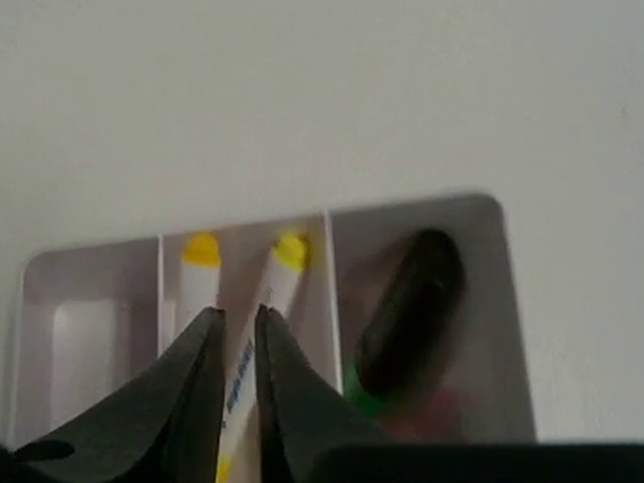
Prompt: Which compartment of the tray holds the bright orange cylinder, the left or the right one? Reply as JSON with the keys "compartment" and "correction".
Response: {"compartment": "right", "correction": "The thick rounded object in the right compartment is dark, nearly black, not bright orange."}

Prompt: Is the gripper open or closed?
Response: The gripper's fingers are nearly closed, with only a narrow gap between their tips.

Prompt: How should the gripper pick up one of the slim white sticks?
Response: Open the fingers, line them up on either side of the stick's narrow body, and close gently without hitting the tray's divider.

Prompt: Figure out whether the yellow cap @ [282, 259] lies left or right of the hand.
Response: right

